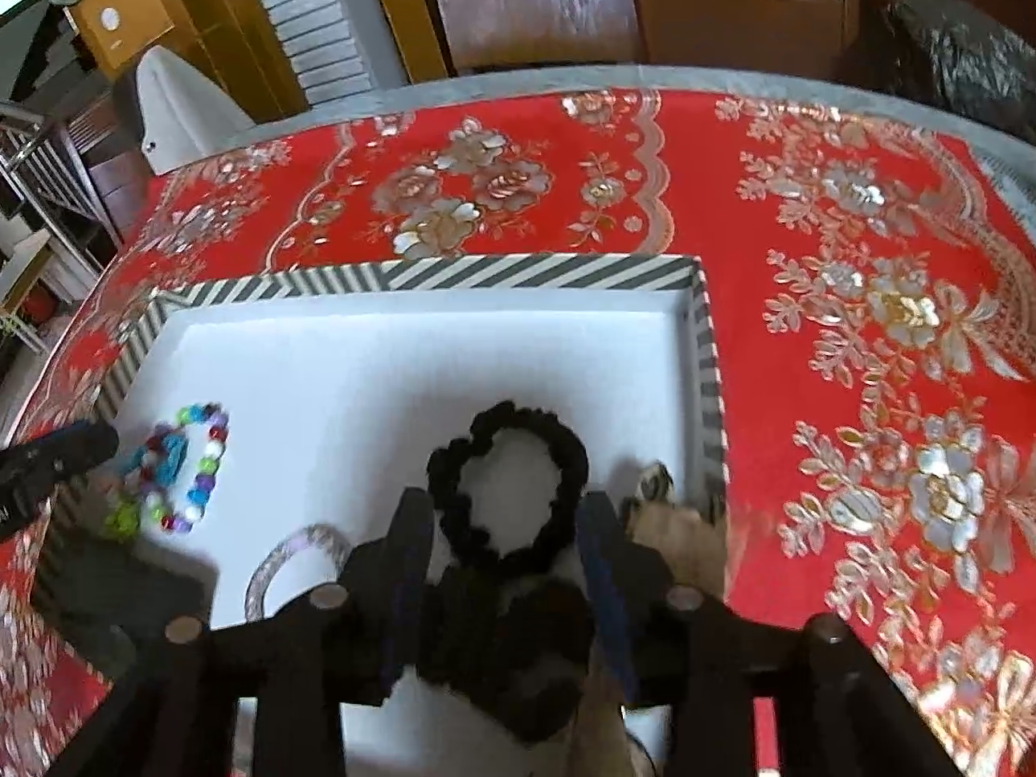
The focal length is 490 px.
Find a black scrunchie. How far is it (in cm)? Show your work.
Position in the image: (470, 544)
Edges: (450, 544), (578, 439)
Size in the image = √((578 - 450)² + (544 - 439)²) = 166 px
Physical size ≈ 6.2 cm
Distance from the camera = focal length × physical size / size in the image = 490 × 6.2 / 166 = 18.3 cm
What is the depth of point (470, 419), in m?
0.21
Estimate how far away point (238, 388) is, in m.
0.26
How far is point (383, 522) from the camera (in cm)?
19.4
